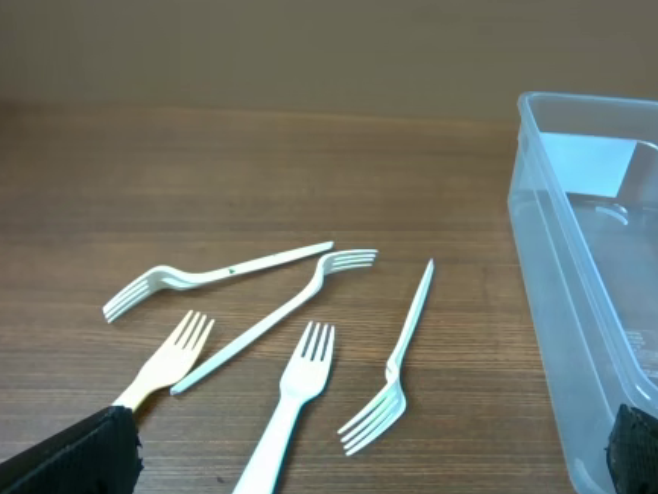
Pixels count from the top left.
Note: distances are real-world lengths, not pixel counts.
How far do you reckon the spot at column 224, row 430 is from the spot at column 274, row 20?

44.8 cm

Compute the depth of the spot at column 3, row 75 in camera coordinates.

62.4 cm

Out of the spot at column 224, row 430 and the spot at column 505, row 187, which is closer in?

The spot at column 224, row 430

